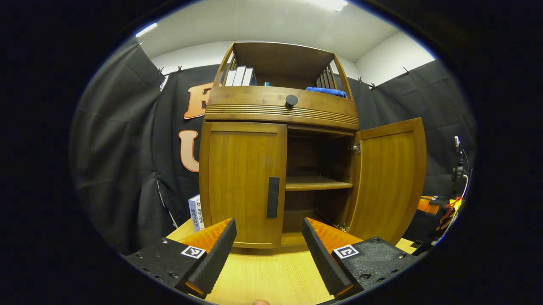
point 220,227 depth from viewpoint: 0.12 m
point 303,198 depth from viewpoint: 0.78 m
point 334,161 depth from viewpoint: 0.59 m
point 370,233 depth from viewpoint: 0.26 m
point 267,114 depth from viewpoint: 0.40 m
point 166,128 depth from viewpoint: 0.77 m
